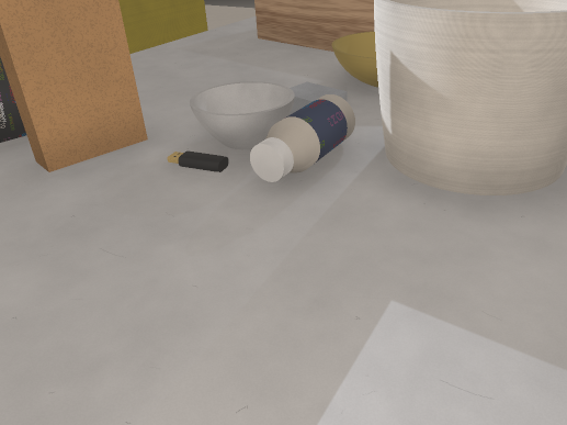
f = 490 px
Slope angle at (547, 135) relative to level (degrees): 82°
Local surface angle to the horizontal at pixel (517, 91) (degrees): 84°
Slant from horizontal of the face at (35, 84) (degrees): 90°
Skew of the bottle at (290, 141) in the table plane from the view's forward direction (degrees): 36°
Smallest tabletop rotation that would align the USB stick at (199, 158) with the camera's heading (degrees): 64°
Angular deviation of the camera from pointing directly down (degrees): 58°
